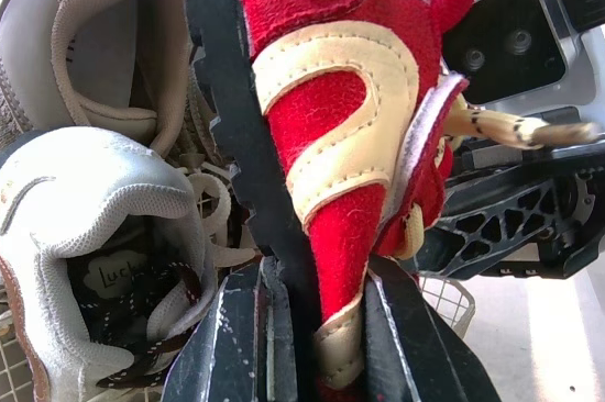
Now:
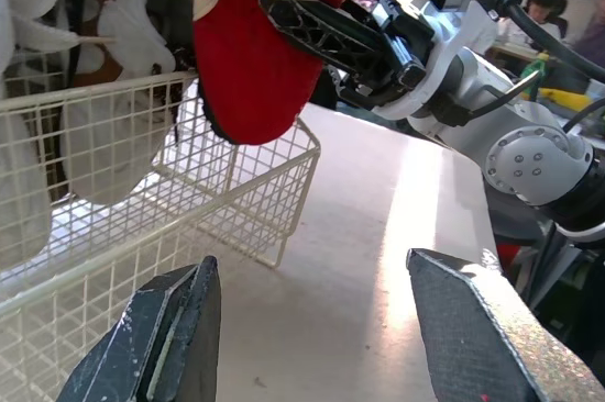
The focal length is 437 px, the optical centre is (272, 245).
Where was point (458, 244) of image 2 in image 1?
out of view
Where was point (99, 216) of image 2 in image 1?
hidden
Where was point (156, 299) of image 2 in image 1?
on the gripper
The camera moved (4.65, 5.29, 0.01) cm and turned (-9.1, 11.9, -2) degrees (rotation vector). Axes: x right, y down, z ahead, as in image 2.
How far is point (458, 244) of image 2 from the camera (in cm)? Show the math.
Same point in image 1: out of view, so can't triangulate
Depth ~ 47.4 cm
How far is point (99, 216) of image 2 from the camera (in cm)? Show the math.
Same point in image 1: hidden, so can't triangulate
Depth ~ 35.8 cm
